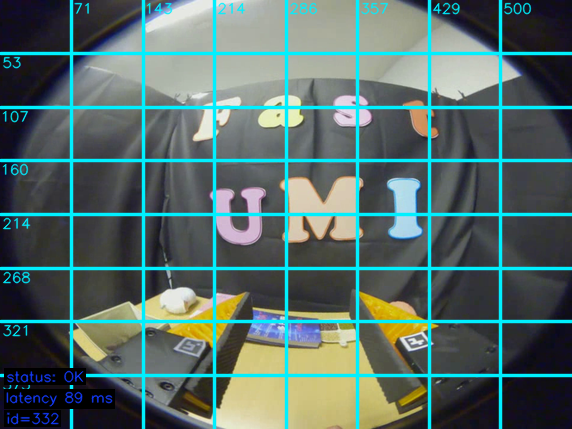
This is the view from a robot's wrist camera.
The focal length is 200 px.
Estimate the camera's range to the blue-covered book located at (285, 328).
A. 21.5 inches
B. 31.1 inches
A. 21.5 inches
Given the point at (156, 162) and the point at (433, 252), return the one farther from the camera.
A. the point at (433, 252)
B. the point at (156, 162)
B. the point at (156, 162)
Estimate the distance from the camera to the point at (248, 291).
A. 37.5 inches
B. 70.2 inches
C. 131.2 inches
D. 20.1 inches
A. 37.5 inches
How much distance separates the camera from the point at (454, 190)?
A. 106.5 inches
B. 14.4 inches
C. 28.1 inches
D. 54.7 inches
C. 28.1 inches
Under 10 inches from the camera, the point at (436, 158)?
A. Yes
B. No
B. No
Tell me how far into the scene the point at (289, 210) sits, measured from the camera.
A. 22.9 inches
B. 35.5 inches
B. 35.5 inches
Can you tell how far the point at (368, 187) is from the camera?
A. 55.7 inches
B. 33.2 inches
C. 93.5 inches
B. 33.2 inches
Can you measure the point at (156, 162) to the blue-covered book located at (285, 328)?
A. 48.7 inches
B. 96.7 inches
A. 48.7 inches
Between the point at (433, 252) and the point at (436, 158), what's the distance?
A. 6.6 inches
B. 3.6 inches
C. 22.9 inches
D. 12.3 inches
C. 22.9 inches
